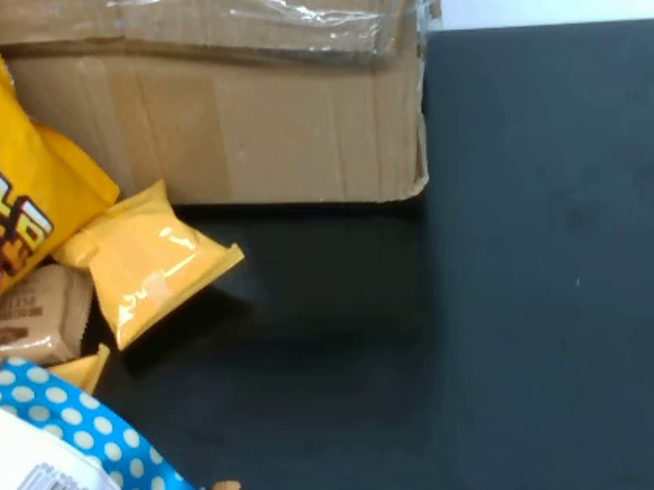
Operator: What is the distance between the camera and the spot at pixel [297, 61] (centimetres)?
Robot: 45.0
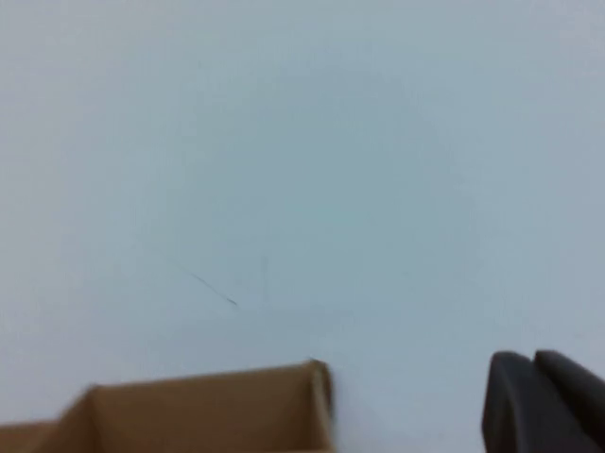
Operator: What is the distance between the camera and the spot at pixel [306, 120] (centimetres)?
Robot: 63.1
